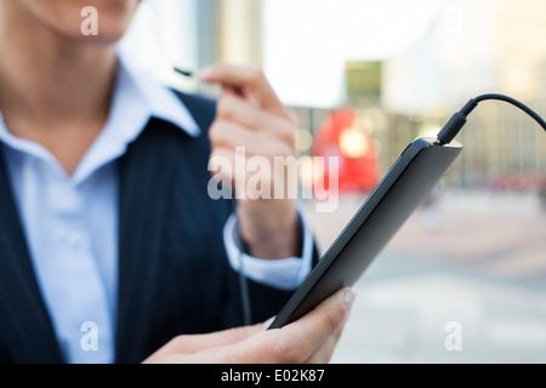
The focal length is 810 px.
- the depth at the shirt cuff?
- ~28.1 inches.
- the depth at the shirt collar at (158, 97)?
- ~31.4 inches.
- the depth at the blazer lapel at (141, 233)?
- ~28.5 inches.
- the depth at the spot at (29, 80)?
- ~29.4 inches.
- the depth at the black tablet?
- ~21.8 inches.
- the depth at the spot at (140, 98)?
- ~31.1 inches.
- 18 inches — is the spot at (16, 160) closer than that to the camera?
- Nope.
